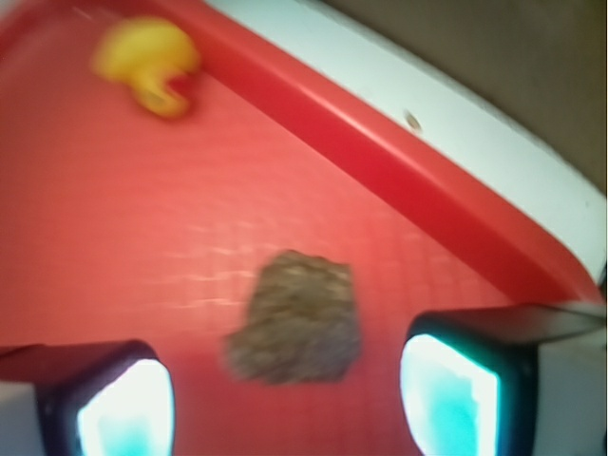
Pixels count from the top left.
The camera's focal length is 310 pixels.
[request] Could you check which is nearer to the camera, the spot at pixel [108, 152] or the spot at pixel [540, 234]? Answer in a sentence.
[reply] The spot at pixel [540, 234] is nearer.
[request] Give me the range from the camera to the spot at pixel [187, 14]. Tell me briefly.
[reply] Depth: 11 centimetres.
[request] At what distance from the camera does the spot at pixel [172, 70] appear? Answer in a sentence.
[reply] Its depth is about 11 centimetres.
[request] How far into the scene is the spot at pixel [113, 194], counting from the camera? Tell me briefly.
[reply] About 11 centimetres.
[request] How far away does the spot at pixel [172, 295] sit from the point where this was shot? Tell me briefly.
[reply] About 10 centimetres from the camera.
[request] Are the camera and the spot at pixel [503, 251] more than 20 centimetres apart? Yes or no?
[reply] No
